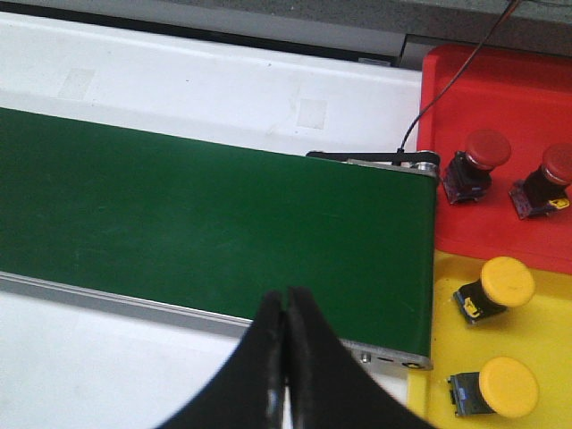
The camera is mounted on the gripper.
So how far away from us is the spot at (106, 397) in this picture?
35.4 cm from the camera.
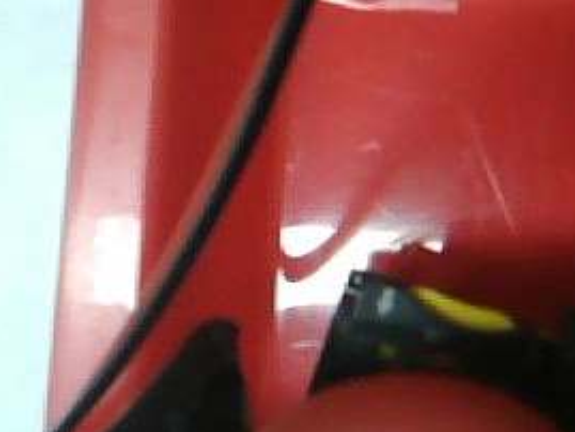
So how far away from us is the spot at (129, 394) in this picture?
15.1 cm from the camera.
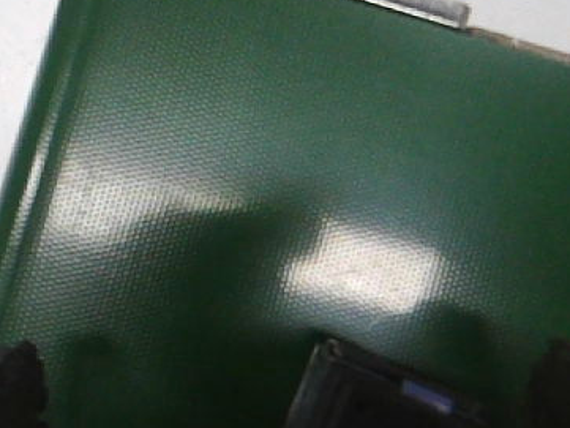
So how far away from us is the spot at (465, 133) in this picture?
15.3 cm from the camera.
